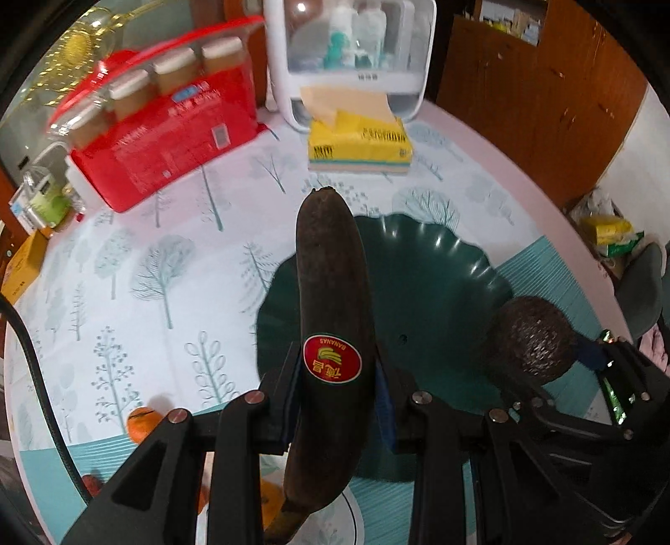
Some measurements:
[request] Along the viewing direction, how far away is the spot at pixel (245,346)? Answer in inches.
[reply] 8.4 inches
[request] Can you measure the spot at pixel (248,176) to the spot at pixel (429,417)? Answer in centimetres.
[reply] 34.4 centimetres
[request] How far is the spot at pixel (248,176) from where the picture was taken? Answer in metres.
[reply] 0.317 metres
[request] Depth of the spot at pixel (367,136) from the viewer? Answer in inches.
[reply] 10.9 inches
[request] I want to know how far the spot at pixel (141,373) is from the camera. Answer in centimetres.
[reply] 19.4 centimetres
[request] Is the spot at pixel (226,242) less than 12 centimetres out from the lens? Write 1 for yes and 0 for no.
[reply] 0
